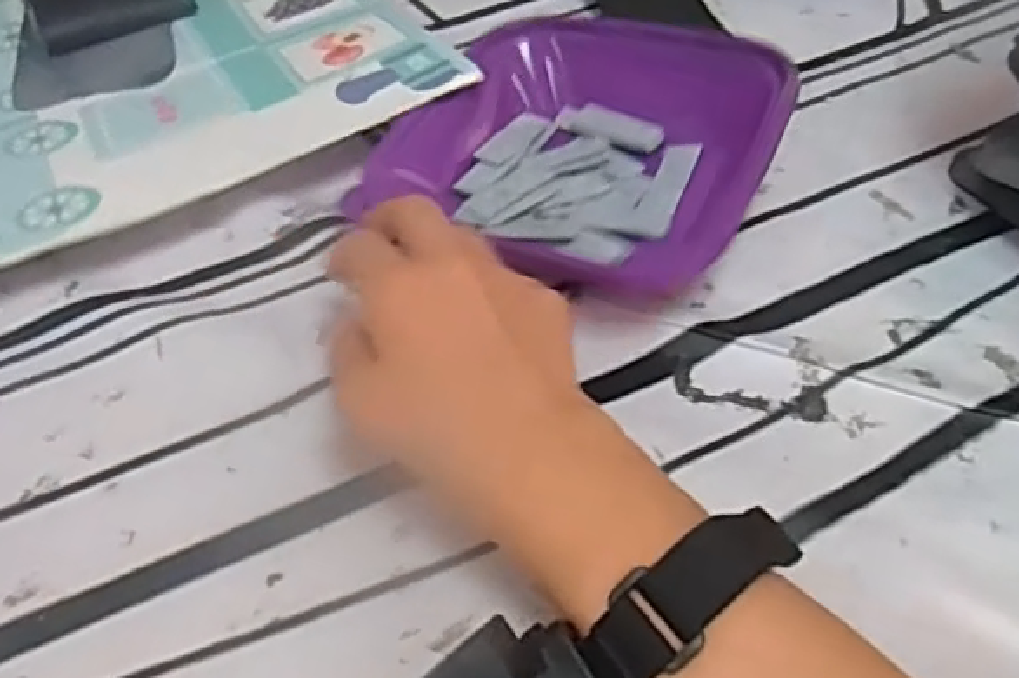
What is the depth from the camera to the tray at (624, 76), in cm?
49.3
